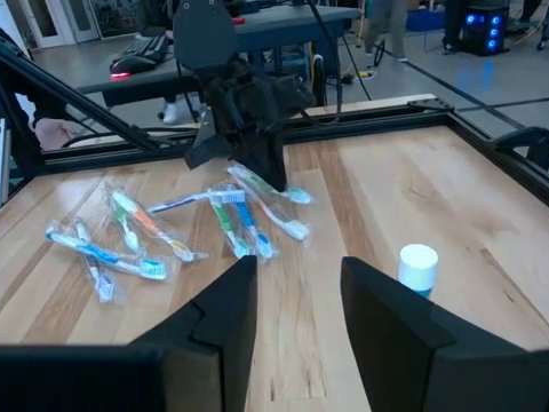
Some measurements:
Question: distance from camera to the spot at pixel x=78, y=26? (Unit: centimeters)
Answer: 441.6

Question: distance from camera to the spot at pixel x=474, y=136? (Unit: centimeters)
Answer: 54.8

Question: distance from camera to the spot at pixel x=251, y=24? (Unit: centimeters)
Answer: 99.5

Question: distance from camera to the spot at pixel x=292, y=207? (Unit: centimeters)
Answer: 46.7

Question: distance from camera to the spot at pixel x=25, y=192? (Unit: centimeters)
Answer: 59.1

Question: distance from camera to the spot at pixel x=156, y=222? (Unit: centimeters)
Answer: 46.3

